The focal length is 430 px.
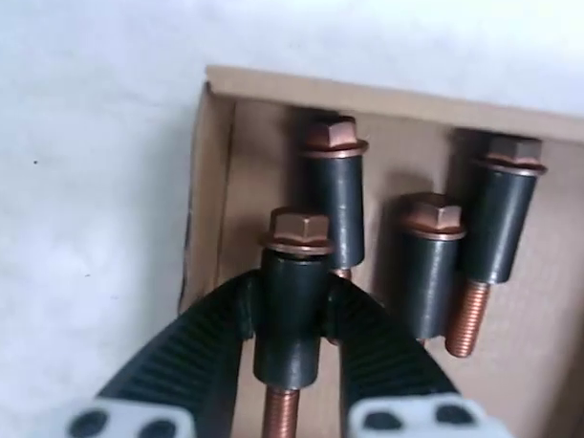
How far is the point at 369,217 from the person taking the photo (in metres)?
0.155

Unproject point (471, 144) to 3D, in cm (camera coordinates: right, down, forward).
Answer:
(6.1, -2.5, 14.5)

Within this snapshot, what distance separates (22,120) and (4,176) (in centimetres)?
2.0

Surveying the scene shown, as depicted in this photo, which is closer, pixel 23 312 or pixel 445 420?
pixel 445 420

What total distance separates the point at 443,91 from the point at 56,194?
0.133m

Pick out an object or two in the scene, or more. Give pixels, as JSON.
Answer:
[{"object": "cardboard box", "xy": [371, 97]}]

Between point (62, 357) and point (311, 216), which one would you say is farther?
point (62, 357)

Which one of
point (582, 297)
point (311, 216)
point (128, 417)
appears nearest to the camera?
point (128, 417)

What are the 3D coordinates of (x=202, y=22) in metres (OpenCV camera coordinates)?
(-0.027, -0.060, 0.133)

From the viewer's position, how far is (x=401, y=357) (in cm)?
9.5

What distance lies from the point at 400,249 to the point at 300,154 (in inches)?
1.94

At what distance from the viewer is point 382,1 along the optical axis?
13.2cm

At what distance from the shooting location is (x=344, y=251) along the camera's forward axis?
0.135 m

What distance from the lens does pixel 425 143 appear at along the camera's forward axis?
146 millimetres

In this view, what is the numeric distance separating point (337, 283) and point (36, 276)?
0.108 metres

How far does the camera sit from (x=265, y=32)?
0.134 metres

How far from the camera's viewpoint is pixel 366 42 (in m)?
0.135

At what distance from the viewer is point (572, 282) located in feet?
0.530
